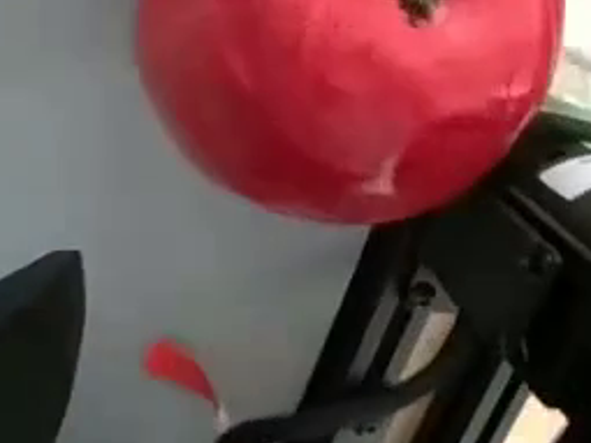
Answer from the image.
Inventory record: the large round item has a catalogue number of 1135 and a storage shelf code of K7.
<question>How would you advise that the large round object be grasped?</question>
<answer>Gently and evenly around its sides</answer>
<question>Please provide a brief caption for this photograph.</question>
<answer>Red round object near black equipment</answer>
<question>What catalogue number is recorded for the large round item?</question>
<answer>The recorded catalogue number is 1135.</answer>
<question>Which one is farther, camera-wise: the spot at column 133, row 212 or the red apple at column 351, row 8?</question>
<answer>the spot at column 133, row 212</answer>
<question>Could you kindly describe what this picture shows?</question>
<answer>The picture shows a large, glossy red round object above a grey surface, with a small red tapered item below it and black mechanical equipment to the right.</answer>
